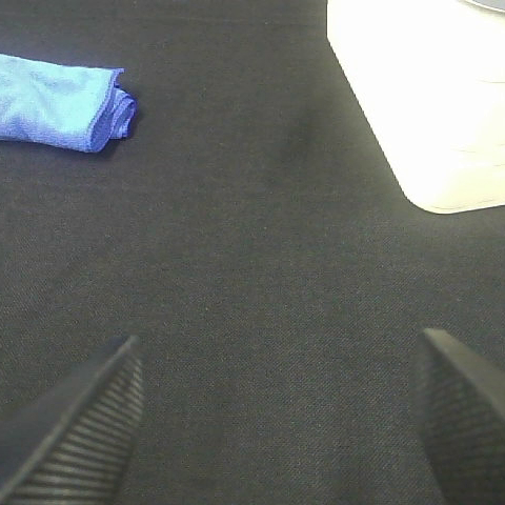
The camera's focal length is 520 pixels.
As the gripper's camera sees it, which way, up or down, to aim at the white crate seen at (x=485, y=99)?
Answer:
up
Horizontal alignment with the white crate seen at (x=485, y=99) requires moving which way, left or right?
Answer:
right
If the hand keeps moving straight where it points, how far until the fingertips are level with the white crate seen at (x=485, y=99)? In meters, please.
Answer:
0.236 meters
